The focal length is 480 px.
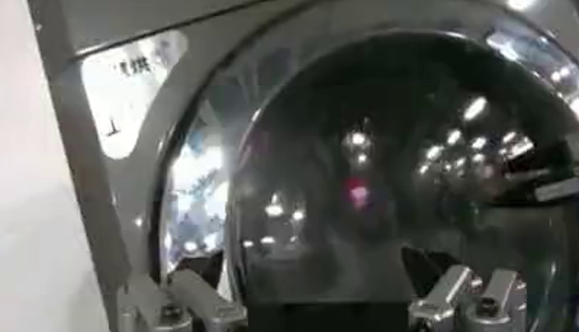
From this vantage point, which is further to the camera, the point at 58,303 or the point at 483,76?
the point at 58,303

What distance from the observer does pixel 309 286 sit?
0.516 metres

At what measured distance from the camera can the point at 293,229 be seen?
20.54 inches

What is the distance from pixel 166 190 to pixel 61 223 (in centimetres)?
87.6

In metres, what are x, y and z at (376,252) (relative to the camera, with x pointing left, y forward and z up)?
(-0.097, 0.534, -0.096)

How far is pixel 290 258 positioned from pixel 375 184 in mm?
128

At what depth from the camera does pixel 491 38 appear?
54.4cm

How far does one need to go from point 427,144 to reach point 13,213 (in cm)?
110.2

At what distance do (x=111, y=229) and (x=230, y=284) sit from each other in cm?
14.9

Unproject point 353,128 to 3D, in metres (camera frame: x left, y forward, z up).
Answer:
(-0.074, 0.549, 0.044)

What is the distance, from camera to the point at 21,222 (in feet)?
4.020

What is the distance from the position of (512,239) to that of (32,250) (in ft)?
3.687

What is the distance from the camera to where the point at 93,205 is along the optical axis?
0.524m

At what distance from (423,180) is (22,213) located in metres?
1.080

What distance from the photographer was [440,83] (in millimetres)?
558

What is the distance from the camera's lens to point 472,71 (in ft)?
1.809

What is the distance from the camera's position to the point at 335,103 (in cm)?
54.2

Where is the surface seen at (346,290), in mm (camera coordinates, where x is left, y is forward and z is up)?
(-61, 519, -134)

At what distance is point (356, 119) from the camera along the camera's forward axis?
54.7 centimetres

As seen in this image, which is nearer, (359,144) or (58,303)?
(359,144)

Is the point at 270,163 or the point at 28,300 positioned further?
the point at 28,300
